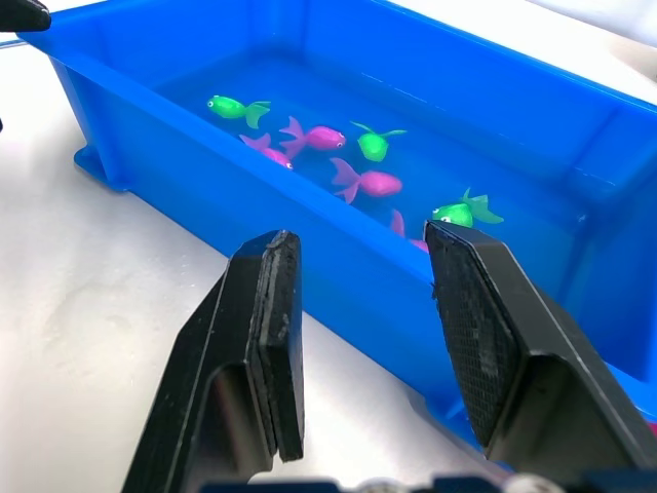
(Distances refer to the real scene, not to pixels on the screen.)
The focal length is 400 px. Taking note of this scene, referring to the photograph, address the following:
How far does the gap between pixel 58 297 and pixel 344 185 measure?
0.154m

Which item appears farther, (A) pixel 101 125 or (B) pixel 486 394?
(A) pixel 101 125

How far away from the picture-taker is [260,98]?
0.275 meters

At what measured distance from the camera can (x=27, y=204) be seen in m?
0.213

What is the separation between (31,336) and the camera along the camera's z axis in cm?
17.1

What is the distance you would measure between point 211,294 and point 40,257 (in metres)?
0.174

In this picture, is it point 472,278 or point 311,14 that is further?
point 311,14

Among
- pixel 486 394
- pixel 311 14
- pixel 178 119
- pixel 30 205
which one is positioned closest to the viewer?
pixel 486 394

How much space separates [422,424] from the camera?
17.0 cm

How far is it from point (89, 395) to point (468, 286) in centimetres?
15.9

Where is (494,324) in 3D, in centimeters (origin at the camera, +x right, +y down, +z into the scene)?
(2.6, 1.3, 6.2)

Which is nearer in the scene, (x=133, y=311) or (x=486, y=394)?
(x=486, y=394)

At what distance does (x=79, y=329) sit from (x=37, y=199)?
88 millimetres

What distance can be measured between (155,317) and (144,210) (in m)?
0.069

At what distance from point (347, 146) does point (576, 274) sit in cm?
15.4

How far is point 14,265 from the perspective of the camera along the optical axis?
19.0 centimetres

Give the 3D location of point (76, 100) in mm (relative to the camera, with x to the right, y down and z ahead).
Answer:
(-118, -67, 186)

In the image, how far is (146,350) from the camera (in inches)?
6.83

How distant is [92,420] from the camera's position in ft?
0.508

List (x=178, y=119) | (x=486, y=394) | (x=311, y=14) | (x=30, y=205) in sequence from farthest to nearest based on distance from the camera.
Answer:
(x=311, y=14), (x=30, y=205), (x=178, y=119), (x=486, y=394)

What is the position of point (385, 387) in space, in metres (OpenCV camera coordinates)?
(0.025, 0.064, 0.178)

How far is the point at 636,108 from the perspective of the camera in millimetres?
234

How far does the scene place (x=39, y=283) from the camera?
0.186 metres
